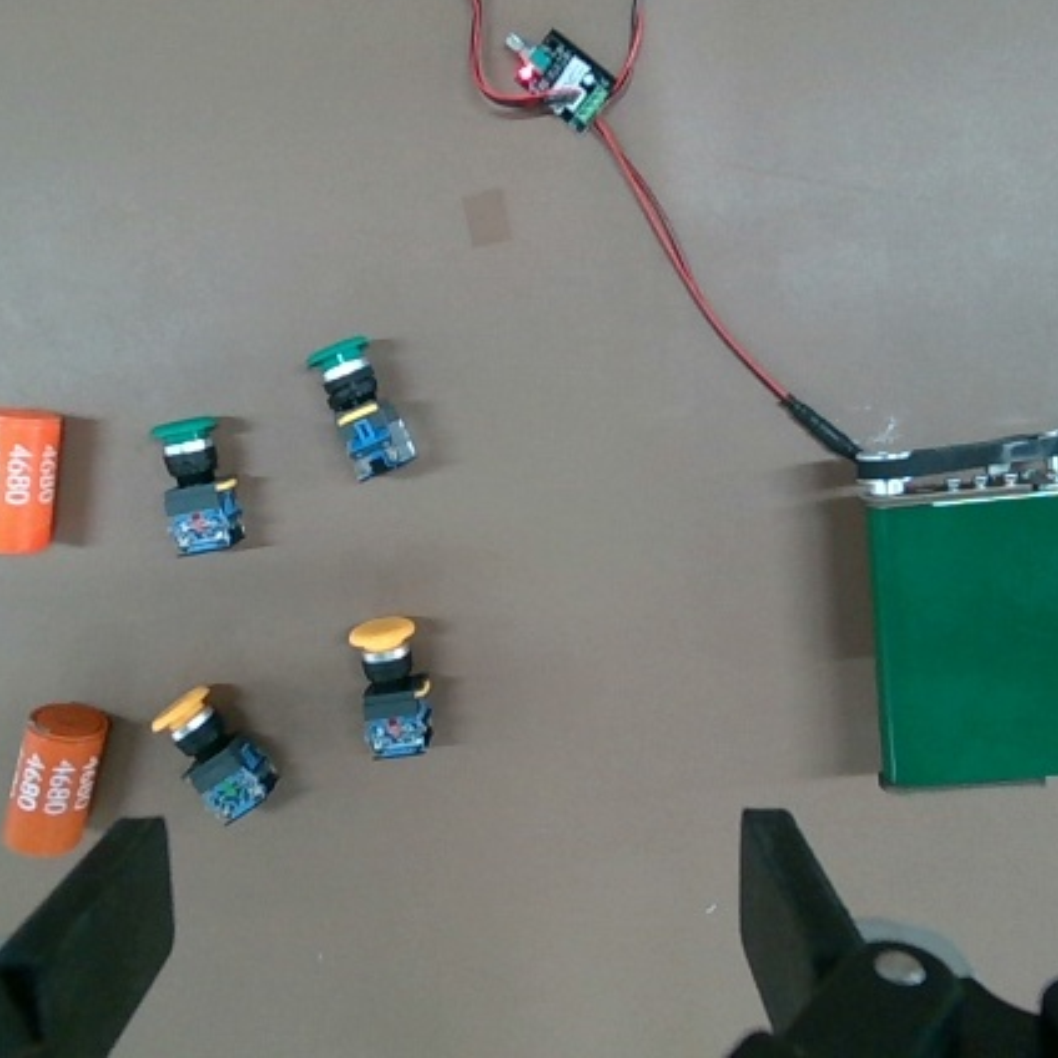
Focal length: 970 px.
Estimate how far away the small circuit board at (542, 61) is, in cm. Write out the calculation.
True size ≈ 6.7 cm
Edges: (510, 35), (601, 109)
Apparent size = √((601 - 510)² + (109 - 35)²) = 117 px
Distance from the camera = focal length · true size / apparent size = 970 · 6.7 / 117 = 55.5 cm
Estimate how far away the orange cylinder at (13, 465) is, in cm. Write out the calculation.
True size ≈ 8.3 cm
Edges: (5, 551), (19, 410)
Apparent size = √((19 - 5)² + (551 - 410)²) = 142 px
Distance from the camera = focal length · true size / apparent size = 970 · 8.3 / 142 = 56.7 cm
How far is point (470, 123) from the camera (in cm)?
55.1
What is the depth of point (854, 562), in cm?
56.2
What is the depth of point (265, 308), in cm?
57.2
